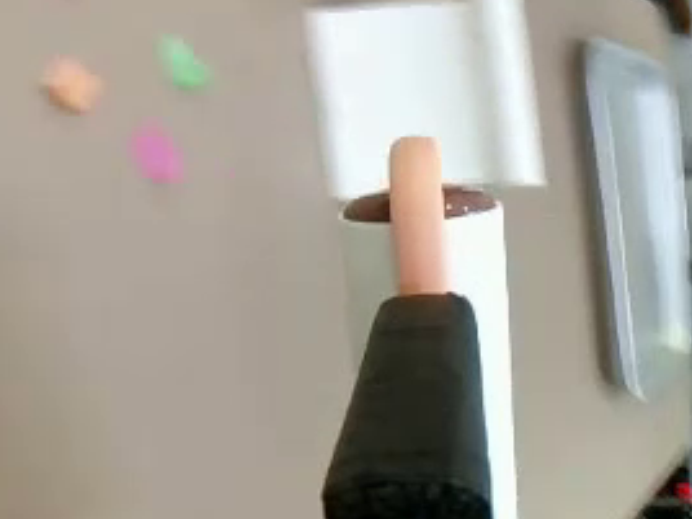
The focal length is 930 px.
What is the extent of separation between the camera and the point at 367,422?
11.0cm

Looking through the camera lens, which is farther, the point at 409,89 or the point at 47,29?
the point at 409,89

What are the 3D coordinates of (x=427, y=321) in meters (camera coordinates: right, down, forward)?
(0.012, 0.009, 0.138)

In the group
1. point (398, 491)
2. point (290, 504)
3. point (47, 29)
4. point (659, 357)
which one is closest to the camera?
point (398, 491)

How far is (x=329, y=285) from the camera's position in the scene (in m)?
0.494

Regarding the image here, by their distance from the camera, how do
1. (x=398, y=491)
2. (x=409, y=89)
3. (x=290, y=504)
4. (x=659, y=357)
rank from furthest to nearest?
(x=659, y=357)
(x=409, y=89)
(x=290, y=504)
(x=398, y=491)

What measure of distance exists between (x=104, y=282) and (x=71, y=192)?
0.038 m

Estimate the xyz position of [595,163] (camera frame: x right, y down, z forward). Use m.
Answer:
(0.243, -0.099, 0.899)

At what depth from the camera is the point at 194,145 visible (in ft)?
1.362

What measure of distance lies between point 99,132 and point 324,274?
16.3 cm

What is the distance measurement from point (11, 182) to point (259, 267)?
14.7 cm

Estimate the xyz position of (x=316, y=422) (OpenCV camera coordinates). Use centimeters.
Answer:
(-1.6, 8.3, 47.3)

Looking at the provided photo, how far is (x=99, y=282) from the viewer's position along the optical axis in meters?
0.360

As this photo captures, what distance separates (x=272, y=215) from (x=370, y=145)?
0.077m

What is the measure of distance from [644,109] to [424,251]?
3.276 feet

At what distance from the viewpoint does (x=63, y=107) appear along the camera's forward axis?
0.352m

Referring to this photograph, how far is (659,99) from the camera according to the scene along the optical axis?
1090 millimetres

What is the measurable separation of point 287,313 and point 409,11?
0.179 meters

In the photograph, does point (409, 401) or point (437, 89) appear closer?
point (409, 401)

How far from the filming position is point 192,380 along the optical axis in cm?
39.9

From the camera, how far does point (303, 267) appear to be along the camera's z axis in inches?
18.70

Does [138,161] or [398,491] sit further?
[138,161]

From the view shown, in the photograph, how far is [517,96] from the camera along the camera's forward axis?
49.6 centimetres
